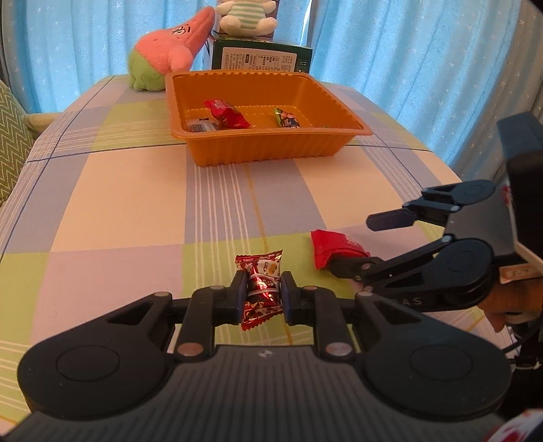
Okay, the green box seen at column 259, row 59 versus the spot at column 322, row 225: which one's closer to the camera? the spot at column 322, row 225
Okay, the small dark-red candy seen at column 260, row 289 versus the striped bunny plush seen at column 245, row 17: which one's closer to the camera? the small dark-red candy
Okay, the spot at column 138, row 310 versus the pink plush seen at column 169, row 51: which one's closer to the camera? the spot at column 138, row 310
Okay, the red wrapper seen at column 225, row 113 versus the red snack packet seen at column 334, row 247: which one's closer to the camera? the red snack packet
